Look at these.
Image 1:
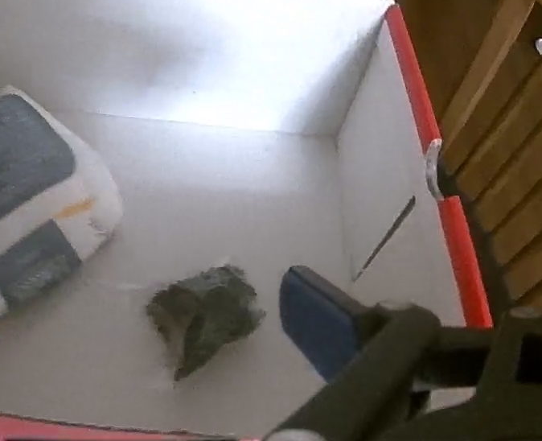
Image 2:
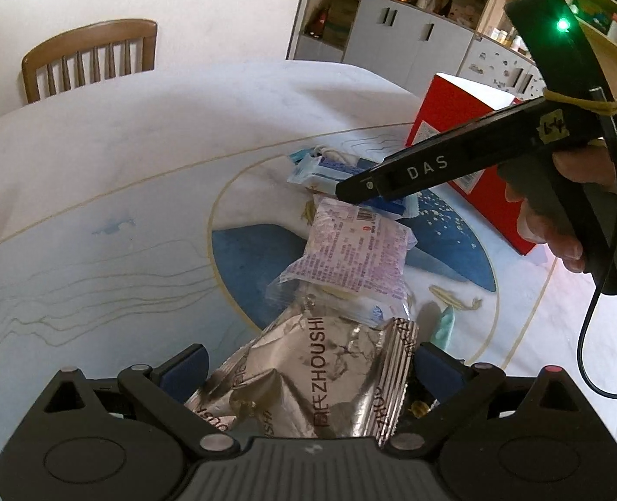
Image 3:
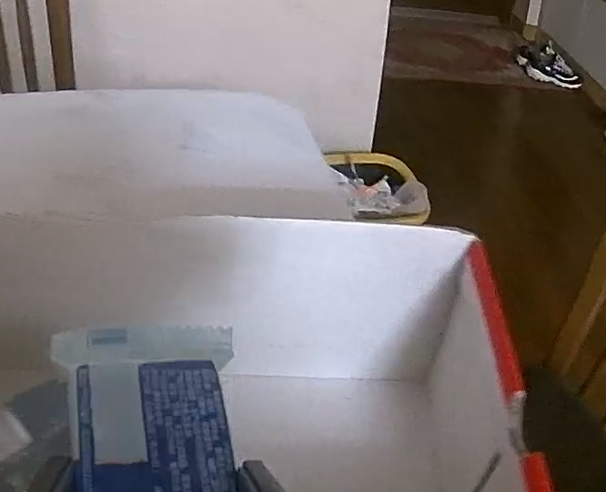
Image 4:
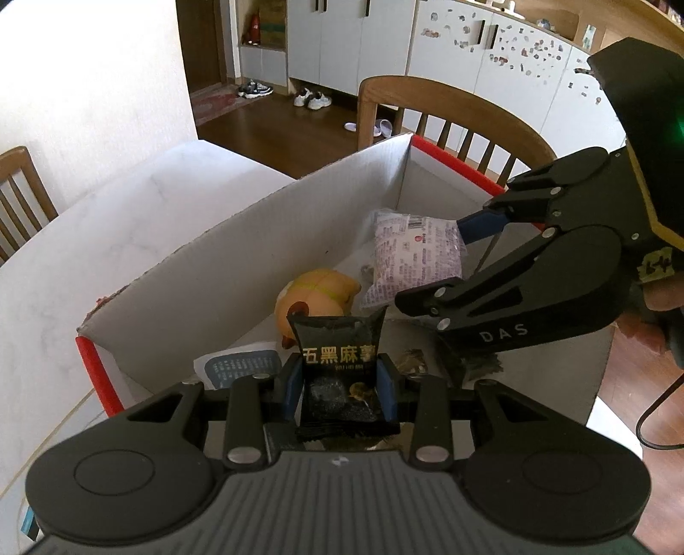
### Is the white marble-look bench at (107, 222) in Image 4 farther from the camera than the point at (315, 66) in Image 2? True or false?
False.

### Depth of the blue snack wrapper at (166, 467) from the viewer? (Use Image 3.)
125 millimeters.

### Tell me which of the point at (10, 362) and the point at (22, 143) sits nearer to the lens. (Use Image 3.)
The point at (10, 362).

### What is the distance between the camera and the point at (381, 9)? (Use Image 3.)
1219 millimeters.

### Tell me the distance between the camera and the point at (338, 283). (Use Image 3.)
322 millimeters.

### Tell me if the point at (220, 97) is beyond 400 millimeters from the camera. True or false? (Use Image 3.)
True.

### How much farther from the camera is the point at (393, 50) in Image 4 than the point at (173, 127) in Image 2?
1048 millimeters.

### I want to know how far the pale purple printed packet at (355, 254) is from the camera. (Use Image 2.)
168 millimeters.

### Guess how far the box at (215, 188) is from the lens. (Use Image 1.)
319 millimeters.

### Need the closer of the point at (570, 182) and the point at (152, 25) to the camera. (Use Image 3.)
The point at (152, 25).

